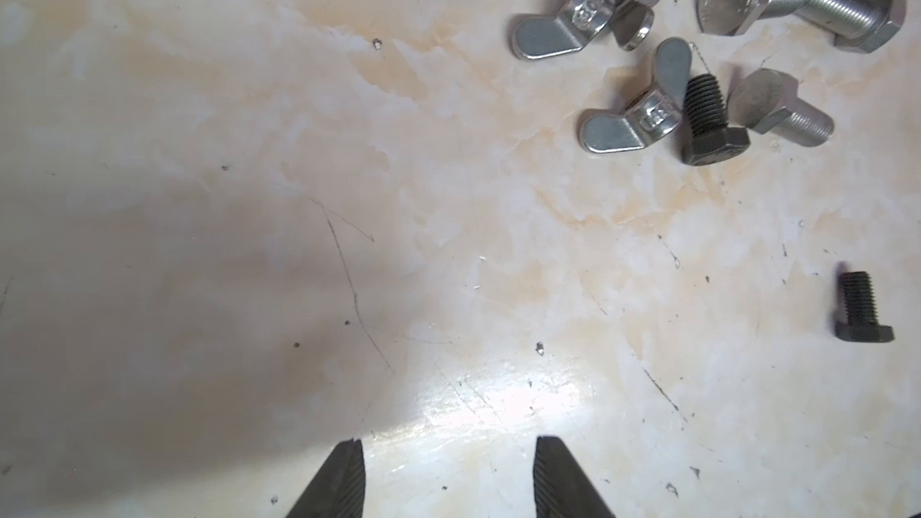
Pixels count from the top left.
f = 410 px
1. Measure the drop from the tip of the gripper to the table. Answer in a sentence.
To bring its tips level with the table, the hand must descend 55 mm.
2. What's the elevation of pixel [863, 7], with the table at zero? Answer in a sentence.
Relative to the table, the height of pixel [863, 7] is 17 mm.
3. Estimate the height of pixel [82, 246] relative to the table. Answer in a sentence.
Pixel [82, 246] is 0 mm above the table.
